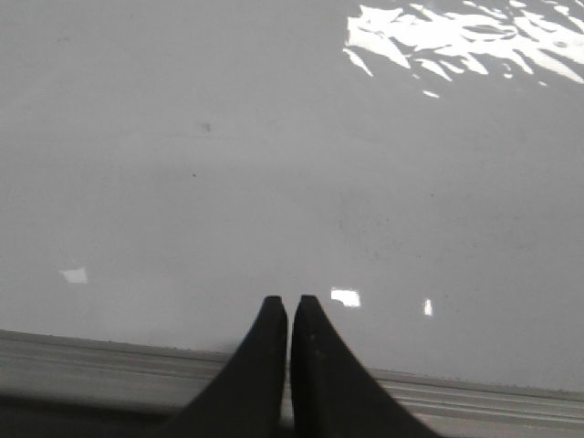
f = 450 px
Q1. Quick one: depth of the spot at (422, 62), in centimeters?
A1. The spot at (422, 62) sits about 16 cm away.

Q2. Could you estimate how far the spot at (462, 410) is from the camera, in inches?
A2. Its depth is about 6 in.

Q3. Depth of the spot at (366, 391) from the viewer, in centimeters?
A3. Its depth is about 7 cm.

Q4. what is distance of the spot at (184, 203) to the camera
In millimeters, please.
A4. Somewhere near 159 mm.

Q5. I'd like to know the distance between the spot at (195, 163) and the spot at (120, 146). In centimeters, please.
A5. About 3 cm apart.

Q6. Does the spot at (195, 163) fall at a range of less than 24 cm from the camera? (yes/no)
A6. yes

